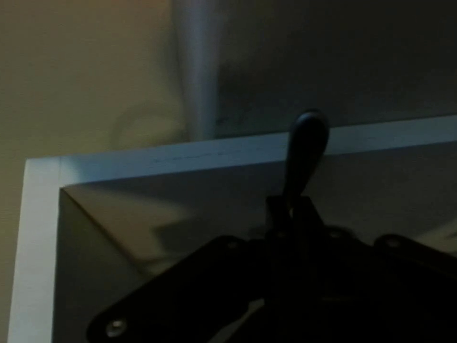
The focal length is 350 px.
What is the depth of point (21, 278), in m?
0.116
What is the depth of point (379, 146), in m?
0.146
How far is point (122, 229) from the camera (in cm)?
18.5
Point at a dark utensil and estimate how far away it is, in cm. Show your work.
Pixel: (308, 135)
Edge pixels: (287, 157), (318, 163)
Span in pixels = √((318 - 287)² + (163 - 157)²) = 32 px
True span ≈ 1.1 cm
Depth = focal length · true span / span in pixels = 350 · 1.1 / 32 = 12.0 cm
